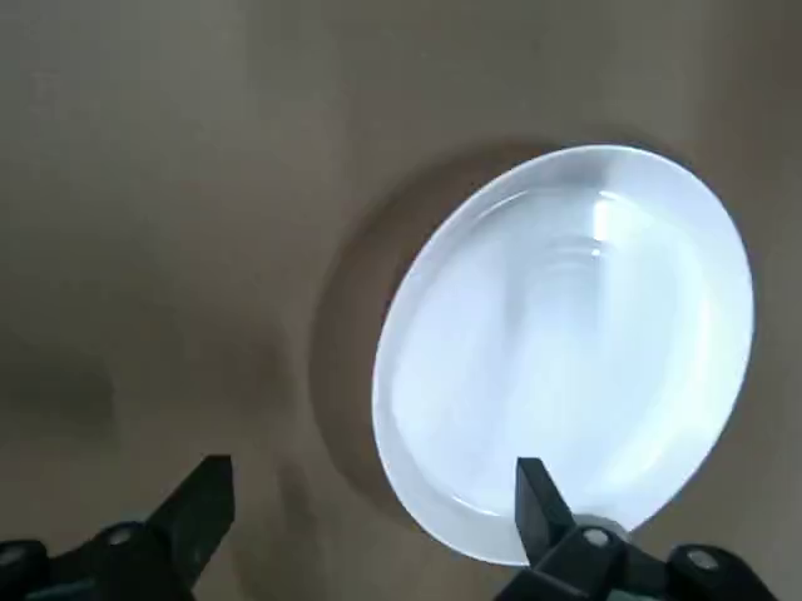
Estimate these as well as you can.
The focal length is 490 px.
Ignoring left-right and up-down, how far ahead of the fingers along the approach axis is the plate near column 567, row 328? 6.8cm in the pointing direction.
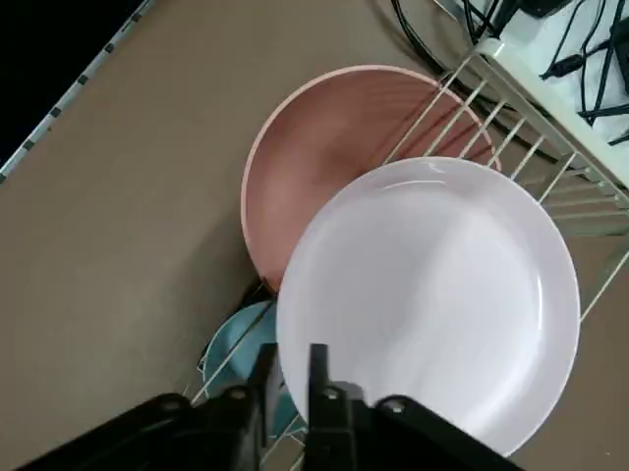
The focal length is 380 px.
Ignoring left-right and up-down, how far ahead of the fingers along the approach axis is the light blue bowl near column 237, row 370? 15.2cm in the pointing direction.
